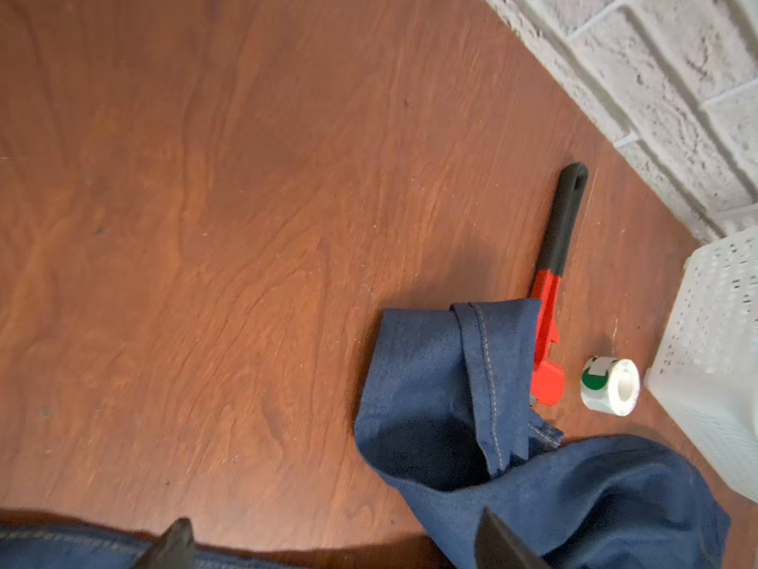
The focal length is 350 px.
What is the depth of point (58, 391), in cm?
18.9
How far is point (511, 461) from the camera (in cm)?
29.6
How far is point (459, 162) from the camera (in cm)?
30.0
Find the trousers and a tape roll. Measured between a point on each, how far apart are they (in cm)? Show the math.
Trousers: pixel (437, 417), depth: about 29.0 cm
Tape roll: pixel (610, 384), depth: about 35.1 cm
Difference in the image plane: about 19.0 cm
Depth difference = 35.1 - 29.0 = 6.1 cm
Distance = sqrt(difference in the image plane^2 + depth difference^2) = sqrt(19.0^2 + 6.1^2) = 20.0 cm
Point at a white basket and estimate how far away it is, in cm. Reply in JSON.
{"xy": [742, 351], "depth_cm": 34.1}
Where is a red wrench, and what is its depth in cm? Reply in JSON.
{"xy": [549, 334], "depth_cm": 32.1}
